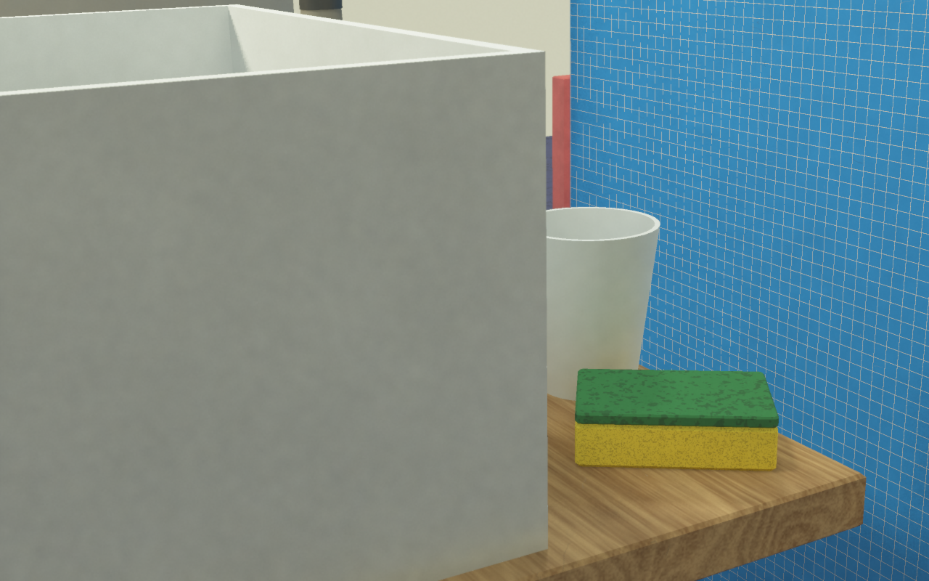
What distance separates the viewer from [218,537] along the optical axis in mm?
470

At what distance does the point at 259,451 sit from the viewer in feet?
1.540

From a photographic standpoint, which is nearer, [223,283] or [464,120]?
[223,283]

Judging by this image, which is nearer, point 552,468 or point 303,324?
point 303,324

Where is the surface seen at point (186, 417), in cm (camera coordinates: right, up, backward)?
(-10.3, -4.7, -45.2)

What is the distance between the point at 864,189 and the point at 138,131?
78.6 centimetres

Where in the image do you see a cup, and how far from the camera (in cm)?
(596,290), 68.5 cm

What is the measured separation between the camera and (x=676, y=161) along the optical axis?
128.1 cm

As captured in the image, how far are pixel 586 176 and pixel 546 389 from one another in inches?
36.67

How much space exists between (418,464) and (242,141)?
0.155 meters

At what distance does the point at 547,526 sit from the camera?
545 mm

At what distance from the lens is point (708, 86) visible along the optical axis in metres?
1.216

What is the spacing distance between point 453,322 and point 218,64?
397mm

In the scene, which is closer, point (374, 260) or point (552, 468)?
point (374, 260)

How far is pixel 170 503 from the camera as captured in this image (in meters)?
0.458

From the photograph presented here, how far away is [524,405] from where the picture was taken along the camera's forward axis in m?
0.523

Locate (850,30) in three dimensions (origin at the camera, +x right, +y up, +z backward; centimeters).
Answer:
(32.9, 22.1, -104.2)

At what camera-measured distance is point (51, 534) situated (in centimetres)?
43.9
